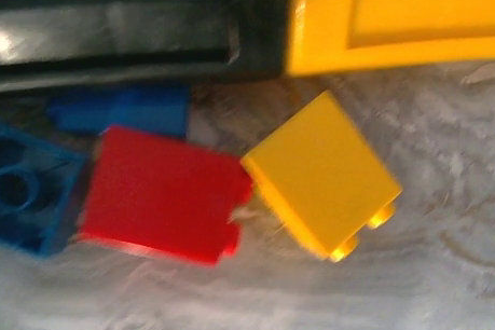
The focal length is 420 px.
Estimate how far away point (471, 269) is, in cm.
16.6
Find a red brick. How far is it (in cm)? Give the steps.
Pixel: (161, 193)
Opposite edges: (91, 180), (230, 213)
Size in pixels = √((230 - 91)² + (213 - 180)²) = 143 px
Actual size ≈ 3.9 cm
Depth = focal length × actual size / size in pixels = 420 × 3.9 / 143 = 11.5 cm
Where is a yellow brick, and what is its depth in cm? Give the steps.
Pixel: (324, 174)
Opposite edges: (279, 127), (361, 228)
Size in pixels = √((361 - 279)² + (228 - 127)²) = 130 px
Actual size ≈ 3.8 cm
Depth = focal length × actual size / size in pixels = 420 × 3.8 / 130 = 12.3 cm
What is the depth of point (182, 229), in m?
0.118
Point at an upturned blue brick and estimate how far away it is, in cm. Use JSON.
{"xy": [5, 182], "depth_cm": 12.3}
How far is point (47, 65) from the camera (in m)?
0.110
